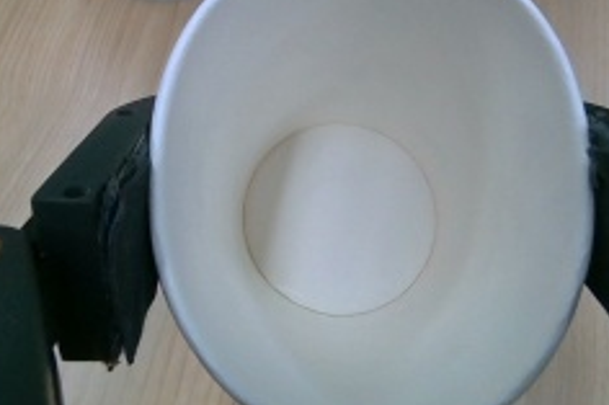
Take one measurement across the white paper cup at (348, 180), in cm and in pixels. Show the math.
Actual size ≈ 6.6 cm
Endpoints: (153, 180), (587, 180)
Size in pixels = 587 − 153 = 434 px
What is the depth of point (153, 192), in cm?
8.2
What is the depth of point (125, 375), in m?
0.182
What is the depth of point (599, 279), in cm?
8.5
